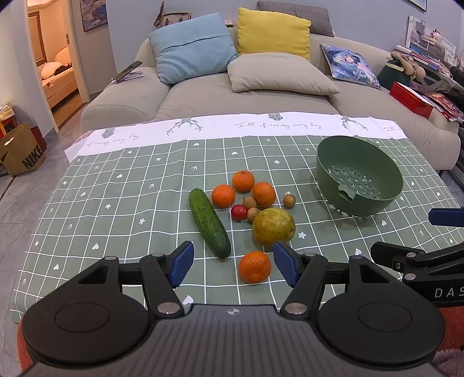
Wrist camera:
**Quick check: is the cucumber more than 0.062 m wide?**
nope

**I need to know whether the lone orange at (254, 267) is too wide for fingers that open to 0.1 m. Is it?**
nope

